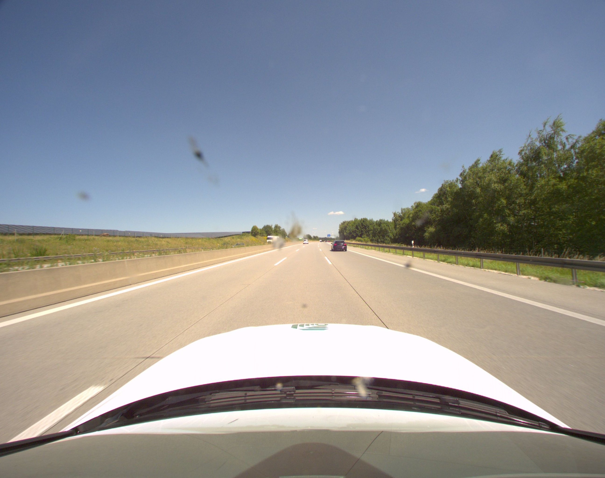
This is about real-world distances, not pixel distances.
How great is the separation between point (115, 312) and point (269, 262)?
1048 cm

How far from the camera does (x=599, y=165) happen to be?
55.2 ft

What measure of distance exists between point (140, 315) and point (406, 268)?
35.4ft

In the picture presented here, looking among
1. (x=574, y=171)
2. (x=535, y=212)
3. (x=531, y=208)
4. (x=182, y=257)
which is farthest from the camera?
(x=535, y=212)

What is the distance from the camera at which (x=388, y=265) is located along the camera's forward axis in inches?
523

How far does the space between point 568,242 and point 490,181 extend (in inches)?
366

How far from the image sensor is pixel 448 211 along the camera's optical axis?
38.9 metres

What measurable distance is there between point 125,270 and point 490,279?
12959 mm

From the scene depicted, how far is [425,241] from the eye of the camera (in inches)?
1652

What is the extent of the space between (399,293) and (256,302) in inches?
152

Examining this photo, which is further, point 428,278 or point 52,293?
point 428,278

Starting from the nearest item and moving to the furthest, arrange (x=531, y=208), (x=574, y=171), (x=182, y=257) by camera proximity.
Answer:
(x=182, y=257) < (x=574, y=171) < (x=531, y=208)

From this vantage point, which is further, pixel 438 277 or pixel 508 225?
pixel 508 225

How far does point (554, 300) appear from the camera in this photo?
5.35 m

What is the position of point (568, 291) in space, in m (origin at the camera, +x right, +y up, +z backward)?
(7.23, -1.46, -6.27)

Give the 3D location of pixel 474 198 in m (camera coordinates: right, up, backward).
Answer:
(24.63, 5.65, -33.26)

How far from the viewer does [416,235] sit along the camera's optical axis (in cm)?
4277

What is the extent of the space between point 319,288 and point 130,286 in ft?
21.3

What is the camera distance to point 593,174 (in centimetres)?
1642

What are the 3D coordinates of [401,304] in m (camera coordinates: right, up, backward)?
(2.19, -1.53, -5.25)

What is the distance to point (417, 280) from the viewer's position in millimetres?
8276

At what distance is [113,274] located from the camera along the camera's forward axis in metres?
7.57

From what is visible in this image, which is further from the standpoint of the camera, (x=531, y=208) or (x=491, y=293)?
(x=531, y=208)
